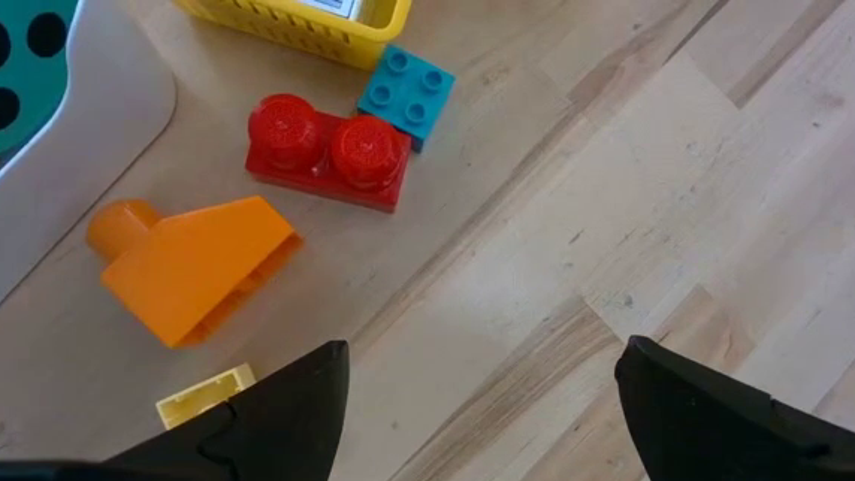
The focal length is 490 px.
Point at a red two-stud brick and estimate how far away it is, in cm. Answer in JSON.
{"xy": [326, 156], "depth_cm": 18.8}
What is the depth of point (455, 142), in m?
0.224
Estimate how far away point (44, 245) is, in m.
0.193
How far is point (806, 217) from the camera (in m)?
0.244
